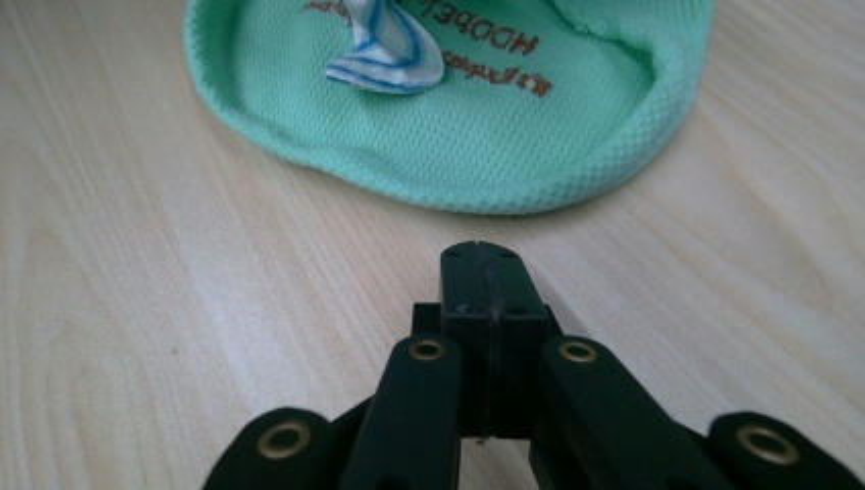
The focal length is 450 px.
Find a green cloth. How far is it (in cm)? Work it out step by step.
Pixel: (553, 109)
Edges: (211, 107), (688, 107)
Span in pixels = 688 - 211 = 477 px
Real span: about 14.5 cm
Distance from the camera = focal length * real span / span in pixels = 450 * 14.5 / 477 = 13.7 cm
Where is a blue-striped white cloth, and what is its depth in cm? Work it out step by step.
Pixel: (394, 66)
Edges: (353, 38), (442, 61)
Span in pixels = sqrt((442 - 353)^2 + (61 - 38)^2) = 92 px
Real span: about 2.8 cm
Distance from the camera = focal length * real span / span in pixels = 450 * 2.8 / 92 = 13.7 cm
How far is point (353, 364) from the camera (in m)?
0.112
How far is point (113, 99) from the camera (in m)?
0.158
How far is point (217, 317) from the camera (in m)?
0.120
